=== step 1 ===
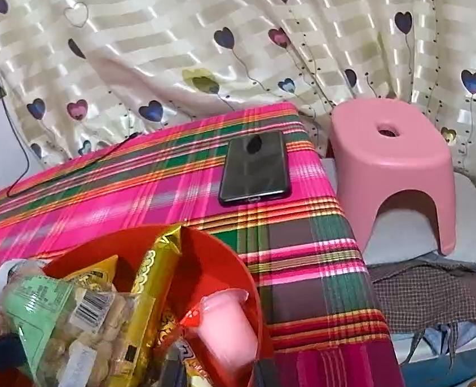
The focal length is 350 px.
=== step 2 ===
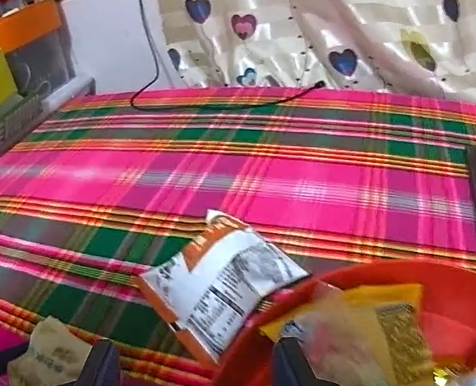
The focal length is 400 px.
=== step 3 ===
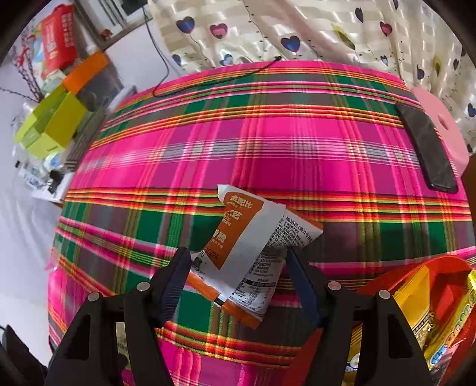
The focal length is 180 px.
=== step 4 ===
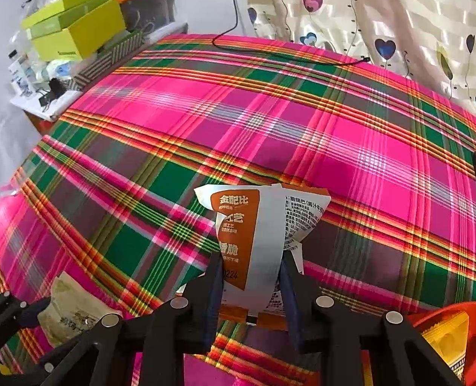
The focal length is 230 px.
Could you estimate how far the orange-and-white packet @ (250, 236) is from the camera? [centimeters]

11.4 cm.

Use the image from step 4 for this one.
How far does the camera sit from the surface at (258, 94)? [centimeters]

27.9 cm.

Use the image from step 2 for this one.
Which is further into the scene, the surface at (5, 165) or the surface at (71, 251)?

The surface at (5, 165).

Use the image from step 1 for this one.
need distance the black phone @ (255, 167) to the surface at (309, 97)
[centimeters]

38.0 cm.

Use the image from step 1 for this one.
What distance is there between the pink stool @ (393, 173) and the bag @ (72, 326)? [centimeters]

46.0 cm.

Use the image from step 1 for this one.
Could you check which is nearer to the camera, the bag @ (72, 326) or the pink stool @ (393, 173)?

The bag.

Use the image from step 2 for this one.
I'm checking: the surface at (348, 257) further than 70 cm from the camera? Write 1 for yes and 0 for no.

0

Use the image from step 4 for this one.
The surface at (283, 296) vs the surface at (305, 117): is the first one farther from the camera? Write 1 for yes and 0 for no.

0

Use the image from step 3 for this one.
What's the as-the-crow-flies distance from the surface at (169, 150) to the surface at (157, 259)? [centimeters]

15.1 cm.

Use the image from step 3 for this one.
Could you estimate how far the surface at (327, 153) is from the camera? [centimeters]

18.0 cm.

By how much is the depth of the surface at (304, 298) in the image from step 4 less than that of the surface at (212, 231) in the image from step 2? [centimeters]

18.8 cm.

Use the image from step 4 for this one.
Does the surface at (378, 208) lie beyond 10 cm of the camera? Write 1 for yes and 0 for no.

1

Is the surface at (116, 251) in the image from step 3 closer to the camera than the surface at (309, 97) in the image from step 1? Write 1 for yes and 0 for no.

1

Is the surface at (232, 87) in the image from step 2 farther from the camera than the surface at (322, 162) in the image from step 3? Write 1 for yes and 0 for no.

1

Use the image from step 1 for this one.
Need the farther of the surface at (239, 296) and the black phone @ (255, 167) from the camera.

The black phone @ (255, 167).

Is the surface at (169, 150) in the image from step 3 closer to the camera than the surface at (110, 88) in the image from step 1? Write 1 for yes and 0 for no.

1

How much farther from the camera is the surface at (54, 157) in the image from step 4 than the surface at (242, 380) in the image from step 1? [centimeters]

9.4 cm.

